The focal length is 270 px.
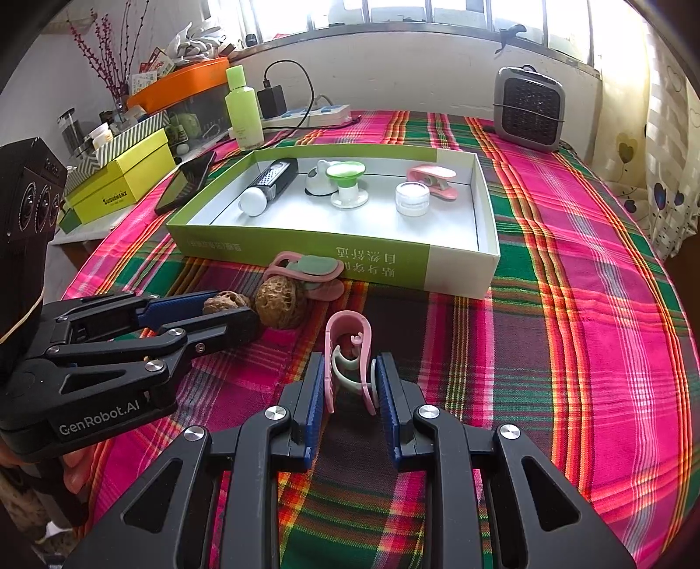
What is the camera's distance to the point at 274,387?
12.8cm

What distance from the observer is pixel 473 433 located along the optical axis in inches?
2.70

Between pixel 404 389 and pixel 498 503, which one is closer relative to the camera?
pixel 498 503

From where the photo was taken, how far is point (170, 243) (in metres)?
0.233

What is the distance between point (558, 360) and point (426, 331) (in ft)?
0.269

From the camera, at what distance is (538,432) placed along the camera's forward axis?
0.305 ft

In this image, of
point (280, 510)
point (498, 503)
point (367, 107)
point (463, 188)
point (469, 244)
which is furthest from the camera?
point (367, 107)

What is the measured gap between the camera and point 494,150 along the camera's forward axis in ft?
0.971

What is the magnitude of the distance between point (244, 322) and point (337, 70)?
0.643 m

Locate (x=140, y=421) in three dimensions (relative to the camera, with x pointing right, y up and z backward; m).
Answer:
(-0.067, -0.041, -0.061)

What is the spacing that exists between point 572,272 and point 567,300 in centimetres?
3.2

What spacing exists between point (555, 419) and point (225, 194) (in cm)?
31.9

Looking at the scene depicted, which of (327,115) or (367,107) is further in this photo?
(367,107)

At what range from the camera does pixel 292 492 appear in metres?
0.094

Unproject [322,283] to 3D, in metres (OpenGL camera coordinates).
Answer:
(-0.015, 0.006, -0.152)

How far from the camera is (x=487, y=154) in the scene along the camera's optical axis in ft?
0.937

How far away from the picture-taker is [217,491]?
0.186ft

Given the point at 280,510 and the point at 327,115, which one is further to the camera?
the point at 327,115

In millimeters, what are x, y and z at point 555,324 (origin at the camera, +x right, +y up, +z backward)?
(126, -18, -127)

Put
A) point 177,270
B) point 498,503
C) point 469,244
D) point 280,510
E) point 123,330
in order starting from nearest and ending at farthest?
point 498,503, point 280,510, point 123,330, point 469,244, point 177,270

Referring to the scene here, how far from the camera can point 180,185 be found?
0.310 metres

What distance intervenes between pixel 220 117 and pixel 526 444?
79.2 cm

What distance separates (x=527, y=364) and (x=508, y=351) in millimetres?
13
